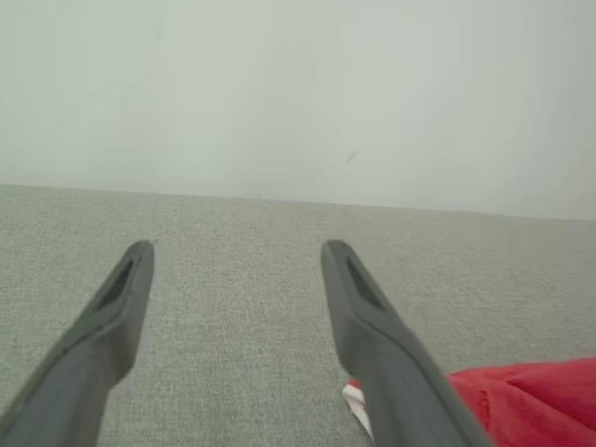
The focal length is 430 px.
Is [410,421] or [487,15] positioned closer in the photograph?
[410,421]

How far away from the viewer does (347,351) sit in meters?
0.085

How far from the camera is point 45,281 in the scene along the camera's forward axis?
0.222 metres

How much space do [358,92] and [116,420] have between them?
0.456 metres

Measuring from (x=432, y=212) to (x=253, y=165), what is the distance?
219 millimetres

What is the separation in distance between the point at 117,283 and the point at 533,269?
1.124 feet

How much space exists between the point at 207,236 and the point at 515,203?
53.2 cm

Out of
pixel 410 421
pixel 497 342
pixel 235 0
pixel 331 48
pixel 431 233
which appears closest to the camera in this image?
pixel 410 421

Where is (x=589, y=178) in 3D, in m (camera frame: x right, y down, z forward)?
(0.423, -0.066, 0.687)

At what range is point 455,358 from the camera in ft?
0.781

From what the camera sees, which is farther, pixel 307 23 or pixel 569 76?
pixel 569 76

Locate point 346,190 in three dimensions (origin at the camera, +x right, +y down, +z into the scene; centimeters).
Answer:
(6.0, -4.5, 58.7)

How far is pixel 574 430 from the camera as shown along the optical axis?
0.553ft

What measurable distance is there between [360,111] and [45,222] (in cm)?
38.9

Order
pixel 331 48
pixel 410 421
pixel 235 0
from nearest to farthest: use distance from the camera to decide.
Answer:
pixel 410 421 < pixel 235 0 < pixel 331 48

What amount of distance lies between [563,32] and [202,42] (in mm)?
445

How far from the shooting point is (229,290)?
0.811 ft

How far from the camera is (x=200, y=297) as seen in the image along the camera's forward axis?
0.774 feet

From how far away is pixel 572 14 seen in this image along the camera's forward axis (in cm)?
55.4

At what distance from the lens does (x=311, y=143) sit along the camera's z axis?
21.29 inches

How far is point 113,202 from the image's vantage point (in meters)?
0.322

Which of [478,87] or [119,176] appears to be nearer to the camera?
[119,176]

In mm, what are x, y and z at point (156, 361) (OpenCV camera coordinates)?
(-66, 64, 191)
